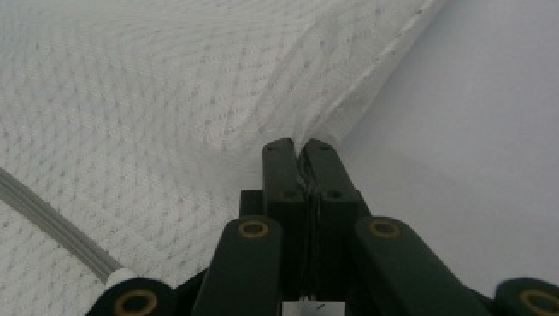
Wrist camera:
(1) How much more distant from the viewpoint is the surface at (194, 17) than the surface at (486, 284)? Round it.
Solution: Approx. 2 in.
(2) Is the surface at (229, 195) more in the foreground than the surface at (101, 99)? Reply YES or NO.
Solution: YES.
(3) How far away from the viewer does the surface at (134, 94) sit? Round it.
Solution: Approx. 6 in.
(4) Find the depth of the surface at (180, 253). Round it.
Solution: Approx. 4 in.
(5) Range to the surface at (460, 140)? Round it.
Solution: Approx. 5 in.
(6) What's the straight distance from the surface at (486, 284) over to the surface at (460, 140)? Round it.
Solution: Approx. 2 in.
